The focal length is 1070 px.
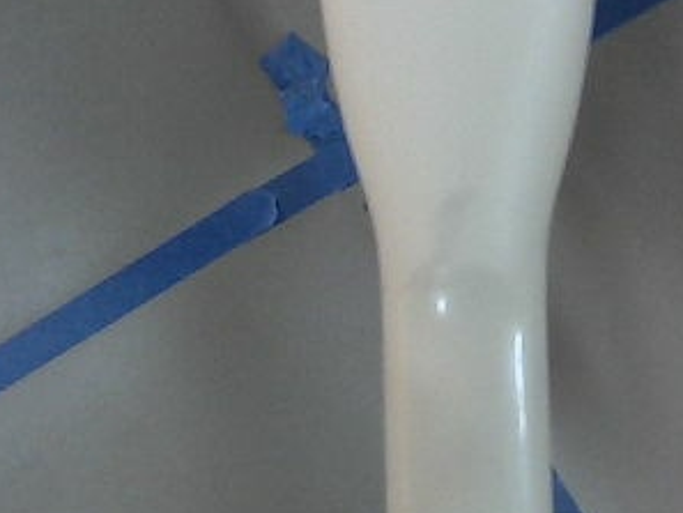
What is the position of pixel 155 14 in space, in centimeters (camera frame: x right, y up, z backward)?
(-4.2, 5.5, -24.3)

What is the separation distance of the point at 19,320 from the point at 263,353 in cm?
6.0

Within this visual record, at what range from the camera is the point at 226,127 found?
0.248 meters

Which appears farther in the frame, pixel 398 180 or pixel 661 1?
pixel 661 1

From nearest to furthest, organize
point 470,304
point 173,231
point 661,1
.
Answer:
point 470,304, point 661,1, point 173,231

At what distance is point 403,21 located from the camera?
14.8cm

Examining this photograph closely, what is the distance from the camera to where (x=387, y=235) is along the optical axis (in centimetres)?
15.6

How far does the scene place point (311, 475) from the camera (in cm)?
26.7

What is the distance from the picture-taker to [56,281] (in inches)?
10.23

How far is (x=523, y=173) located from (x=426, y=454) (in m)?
0.043

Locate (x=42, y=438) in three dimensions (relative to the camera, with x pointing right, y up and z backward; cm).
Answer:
(-7.4, -4.5, -27.0)

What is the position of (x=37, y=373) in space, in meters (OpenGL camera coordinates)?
(-0.075, -0.029, -0.266)

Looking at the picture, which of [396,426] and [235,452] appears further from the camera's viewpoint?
[235,452]

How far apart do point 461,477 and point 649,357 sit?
0.117m

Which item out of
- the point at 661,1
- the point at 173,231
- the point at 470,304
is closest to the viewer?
the point at 470,304

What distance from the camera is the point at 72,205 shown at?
25.5 cm

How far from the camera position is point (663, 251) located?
247 millimetres

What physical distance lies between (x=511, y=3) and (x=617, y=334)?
12.5cm

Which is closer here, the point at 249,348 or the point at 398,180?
the point at 398,180

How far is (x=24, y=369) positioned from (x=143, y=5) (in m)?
0.093

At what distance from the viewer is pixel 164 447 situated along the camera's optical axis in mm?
268

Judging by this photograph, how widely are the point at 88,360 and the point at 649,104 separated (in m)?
0.147

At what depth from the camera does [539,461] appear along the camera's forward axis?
0.153m
